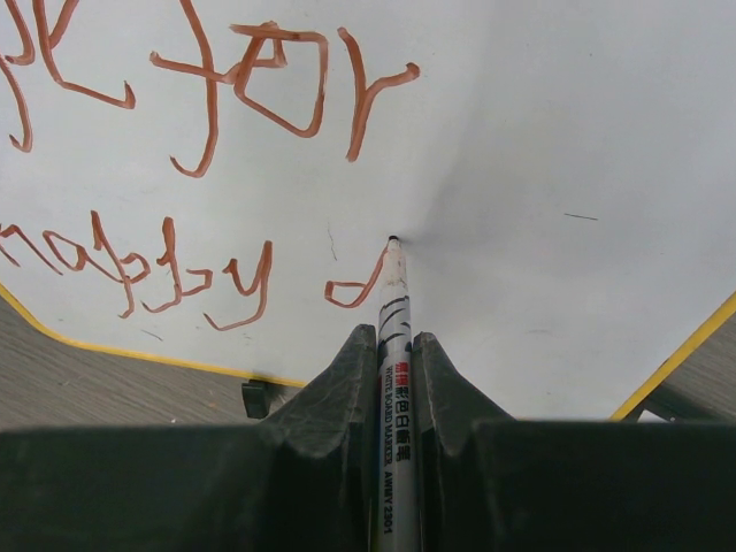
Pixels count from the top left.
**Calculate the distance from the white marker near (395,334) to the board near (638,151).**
roughly 8.6 centimeters

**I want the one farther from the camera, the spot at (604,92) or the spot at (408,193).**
the spot at (408,193)

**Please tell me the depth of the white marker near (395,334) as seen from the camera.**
roughly 13.5 centimeters

